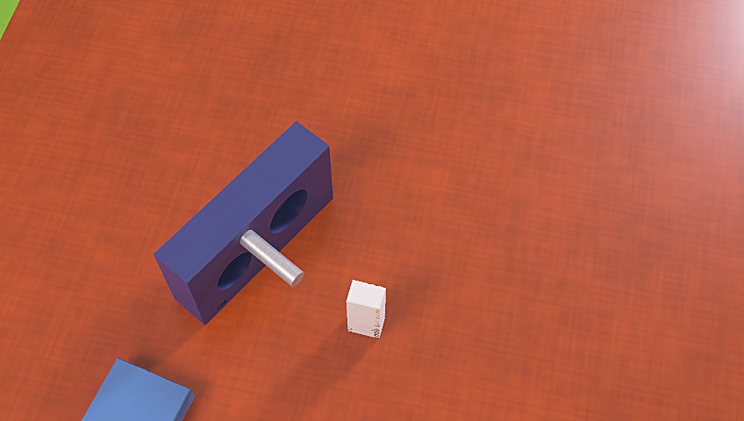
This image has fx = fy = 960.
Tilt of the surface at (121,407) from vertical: 90°
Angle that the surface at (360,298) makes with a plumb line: 88°
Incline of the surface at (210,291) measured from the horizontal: 90°
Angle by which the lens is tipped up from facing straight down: 28°
